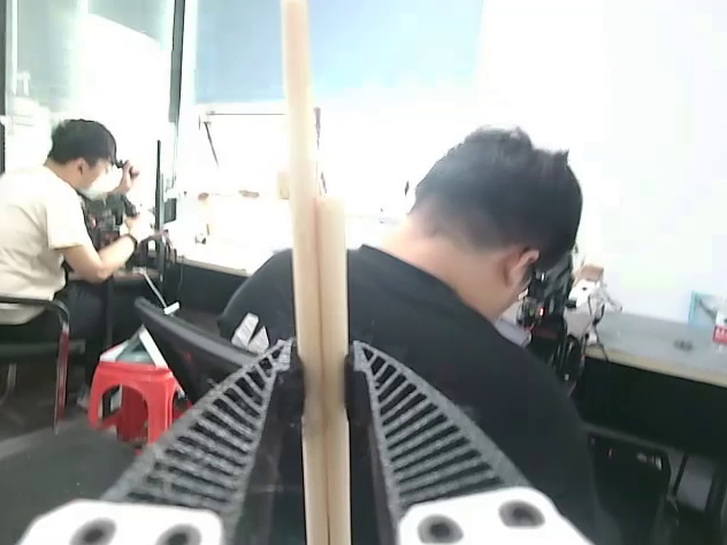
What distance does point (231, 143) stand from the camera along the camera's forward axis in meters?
2.032

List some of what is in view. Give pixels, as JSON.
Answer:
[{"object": "chopsticks", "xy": [313, 273]}]

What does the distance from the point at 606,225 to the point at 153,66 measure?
188.2cm

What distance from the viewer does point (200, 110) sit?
82.23 inches

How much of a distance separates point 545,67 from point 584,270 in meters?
0.667

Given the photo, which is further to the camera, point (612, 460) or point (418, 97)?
point (418, 97)

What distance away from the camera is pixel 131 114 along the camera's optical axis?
216.1cm

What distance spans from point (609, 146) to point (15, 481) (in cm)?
169.8

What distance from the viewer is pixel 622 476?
4.923 ft

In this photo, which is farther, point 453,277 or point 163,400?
point 163,400

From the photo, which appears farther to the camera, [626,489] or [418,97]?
[418,97]

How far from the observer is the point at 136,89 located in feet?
7.096

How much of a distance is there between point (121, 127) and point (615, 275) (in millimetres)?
1960

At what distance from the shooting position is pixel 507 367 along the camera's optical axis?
51.8 centimetres

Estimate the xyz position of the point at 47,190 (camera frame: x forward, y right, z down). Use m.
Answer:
(1.419, -0.863, -0.225)

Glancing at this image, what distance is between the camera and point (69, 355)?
160.2 cm

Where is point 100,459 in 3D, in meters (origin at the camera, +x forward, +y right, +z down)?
(0.594, -0.298, 0.212)

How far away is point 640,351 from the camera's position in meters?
1.343
